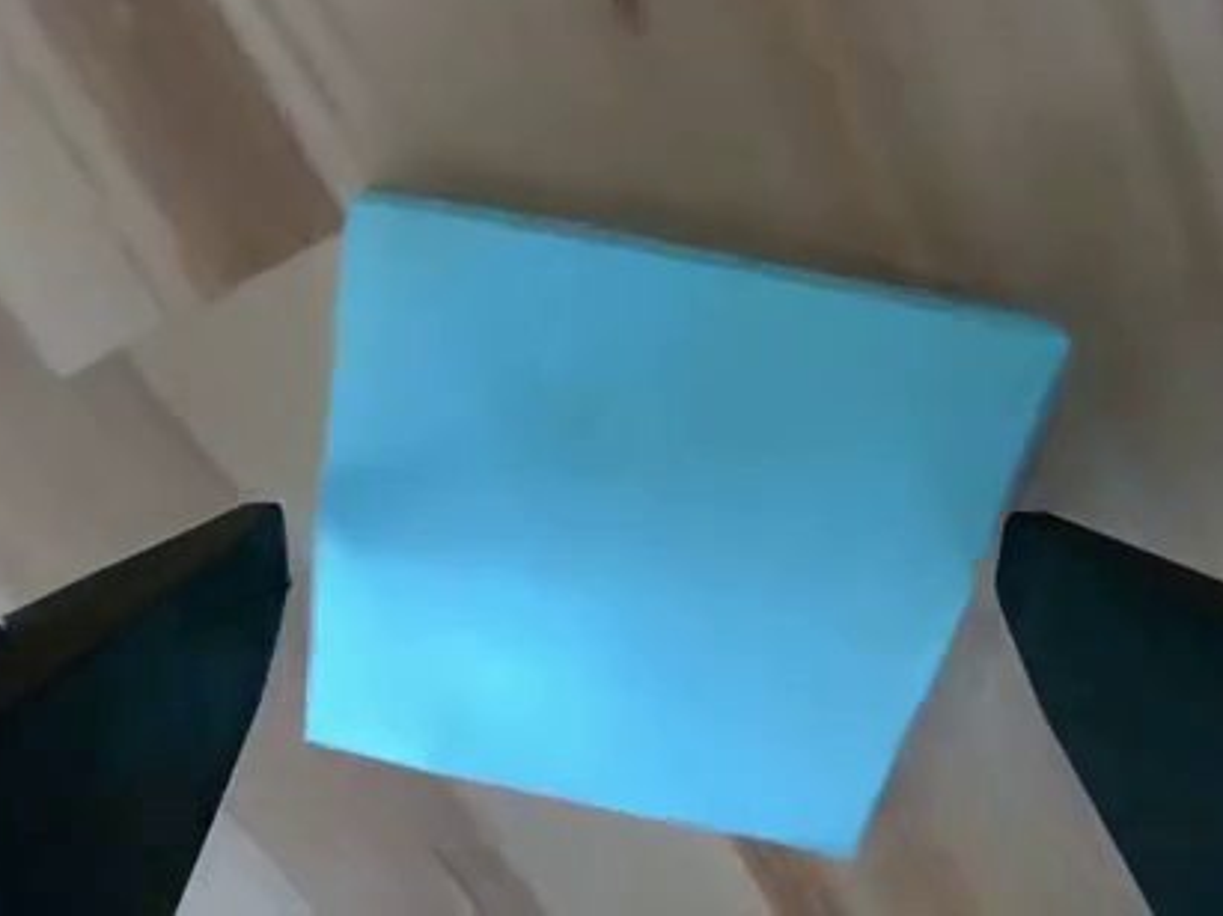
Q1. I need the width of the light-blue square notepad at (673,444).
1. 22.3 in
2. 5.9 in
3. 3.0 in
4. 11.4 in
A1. 3. 3.0 in

